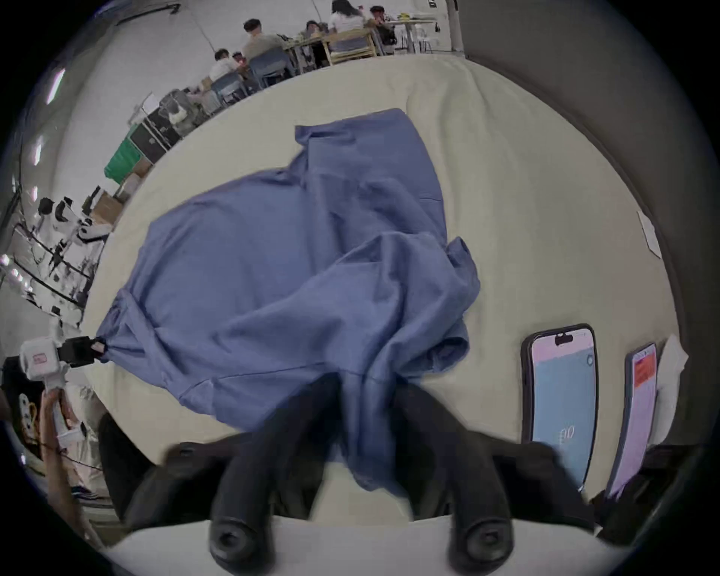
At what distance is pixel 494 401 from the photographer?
12.0 centimetres

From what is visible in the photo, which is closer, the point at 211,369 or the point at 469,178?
the point at 211,369

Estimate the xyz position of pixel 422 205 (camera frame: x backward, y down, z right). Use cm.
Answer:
(-14.7, -6.2, 4.7)

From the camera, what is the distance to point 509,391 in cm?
11.9

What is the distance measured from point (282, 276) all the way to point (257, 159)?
30.0 centimetres

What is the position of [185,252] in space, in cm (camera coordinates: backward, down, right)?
(-19.0, -4.1, -20.0)

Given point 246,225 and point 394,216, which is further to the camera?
point 246,225

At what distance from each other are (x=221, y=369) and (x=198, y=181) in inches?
18.28

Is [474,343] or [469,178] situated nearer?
[474,343]

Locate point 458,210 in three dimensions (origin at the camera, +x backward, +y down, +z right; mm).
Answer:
(-183, -76, 95)

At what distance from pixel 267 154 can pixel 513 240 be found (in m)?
0.389

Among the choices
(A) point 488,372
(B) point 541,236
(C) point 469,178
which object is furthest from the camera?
(C) point 469,178

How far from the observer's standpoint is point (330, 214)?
6.24 inches

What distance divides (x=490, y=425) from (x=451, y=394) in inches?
1.59

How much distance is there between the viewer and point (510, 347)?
0.430 ft

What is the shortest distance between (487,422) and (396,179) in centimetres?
20.1

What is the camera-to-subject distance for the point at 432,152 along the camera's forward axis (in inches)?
8.38

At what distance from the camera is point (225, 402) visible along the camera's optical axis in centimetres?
12.0

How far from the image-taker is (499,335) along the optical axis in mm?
136

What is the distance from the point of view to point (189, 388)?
0.130 metres

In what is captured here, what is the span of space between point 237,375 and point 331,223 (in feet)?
0.426

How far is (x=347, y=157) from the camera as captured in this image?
7.05 inches

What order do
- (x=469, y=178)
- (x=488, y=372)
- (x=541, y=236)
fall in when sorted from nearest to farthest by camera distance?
(x=488, y=372), (x=541, y=236), (x=469, y=178)
